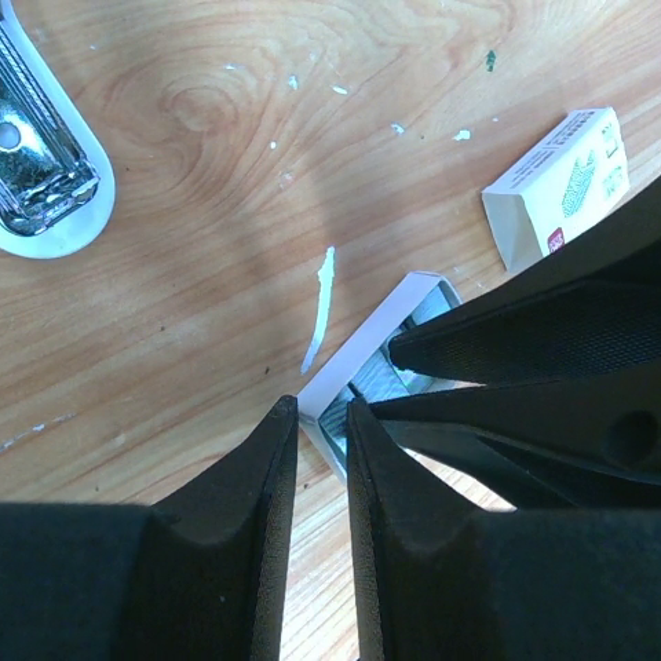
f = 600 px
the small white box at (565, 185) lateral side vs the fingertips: Right
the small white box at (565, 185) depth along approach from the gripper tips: 7.4 cm
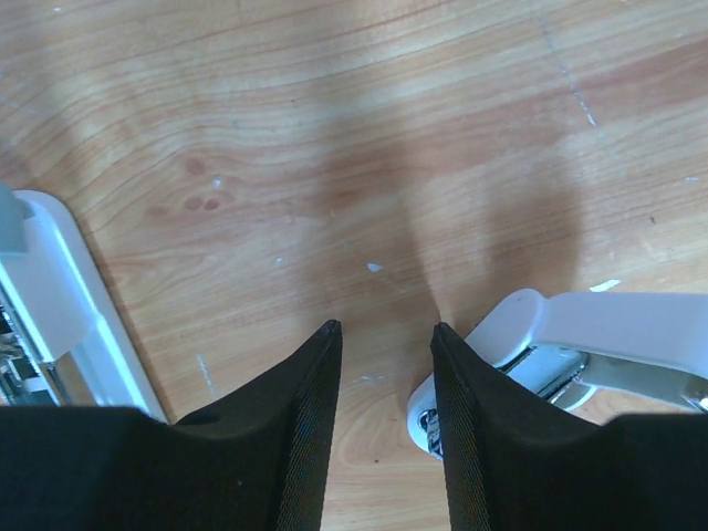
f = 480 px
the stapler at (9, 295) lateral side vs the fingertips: Left
